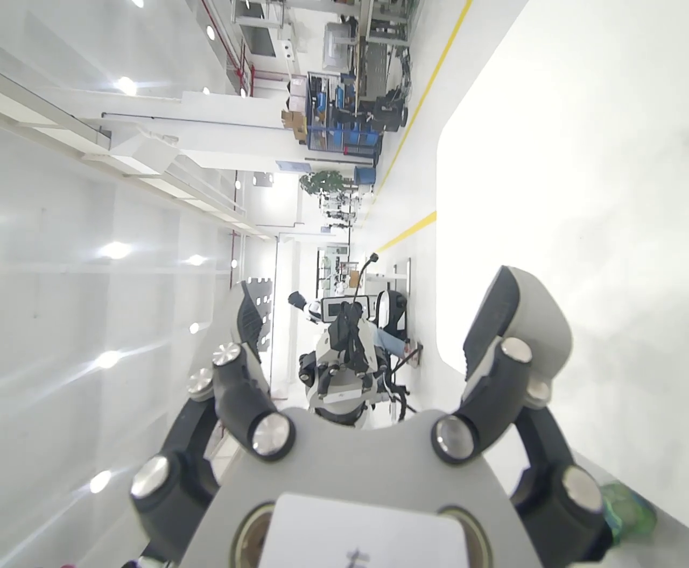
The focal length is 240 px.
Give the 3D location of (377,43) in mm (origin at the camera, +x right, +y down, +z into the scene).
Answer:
(179, -3221, 3468)

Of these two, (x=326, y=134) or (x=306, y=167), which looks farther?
(x=306, y=167)

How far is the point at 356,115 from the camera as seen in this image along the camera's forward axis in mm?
3889

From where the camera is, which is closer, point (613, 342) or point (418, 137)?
point (613, 342)

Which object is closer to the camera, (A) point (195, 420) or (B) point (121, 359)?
(A) point (195, 420)

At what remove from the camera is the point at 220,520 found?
0.046 metres

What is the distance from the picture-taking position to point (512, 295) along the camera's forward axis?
83 millimetres

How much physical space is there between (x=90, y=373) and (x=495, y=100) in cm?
587.6

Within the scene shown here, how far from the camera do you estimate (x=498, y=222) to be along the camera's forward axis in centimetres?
39.4

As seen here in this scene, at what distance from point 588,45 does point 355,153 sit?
17.876 ft

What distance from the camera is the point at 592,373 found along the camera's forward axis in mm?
239

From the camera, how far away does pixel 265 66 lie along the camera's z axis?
6.037 metres

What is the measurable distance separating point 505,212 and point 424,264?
2.249 meters

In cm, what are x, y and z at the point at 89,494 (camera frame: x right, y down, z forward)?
(-416.7, 346.3, 355.1)

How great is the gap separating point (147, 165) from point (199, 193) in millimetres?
1285

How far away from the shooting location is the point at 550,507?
0.056 metres

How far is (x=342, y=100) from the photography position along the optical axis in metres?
4.223

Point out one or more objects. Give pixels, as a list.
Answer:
- strip (358, 281)
